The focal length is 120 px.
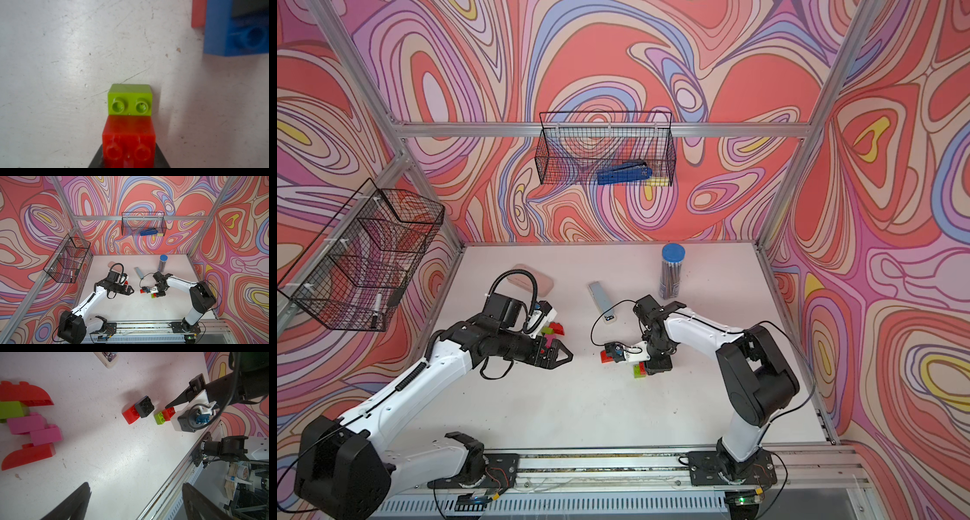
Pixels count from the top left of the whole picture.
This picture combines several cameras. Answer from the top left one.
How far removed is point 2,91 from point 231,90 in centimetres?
20.4

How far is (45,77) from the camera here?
0.106 meters

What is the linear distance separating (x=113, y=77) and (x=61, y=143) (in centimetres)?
8.6

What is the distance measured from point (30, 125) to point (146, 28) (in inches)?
5.46

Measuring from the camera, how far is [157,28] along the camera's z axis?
3.70 inches

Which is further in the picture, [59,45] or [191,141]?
[191,141]

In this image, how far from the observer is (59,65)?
103 mm

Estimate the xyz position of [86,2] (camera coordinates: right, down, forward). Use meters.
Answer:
(-0.036, -0.057, 0.089)

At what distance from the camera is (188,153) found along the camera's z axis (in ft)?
0.418

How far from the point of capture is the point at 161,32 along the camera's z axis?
0.095 m

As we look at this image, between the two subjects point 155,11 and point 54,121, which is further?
point 54,121

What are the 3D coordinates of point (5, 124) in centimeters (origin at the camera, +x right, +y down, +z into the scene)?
(-12.8, 3.8, 12.0)

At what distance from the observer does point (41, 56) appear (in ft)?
0.329

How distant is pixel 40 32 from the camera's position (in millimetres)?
95

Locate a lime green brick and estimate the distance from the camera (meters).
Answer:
(130, 101), 0.089 meters

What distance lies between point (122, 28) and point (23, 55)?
8.7 cm

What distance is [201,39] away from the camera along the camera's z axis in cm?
9.6

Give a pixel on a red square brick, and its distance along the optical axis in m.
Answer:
(129,140), 0.076 m
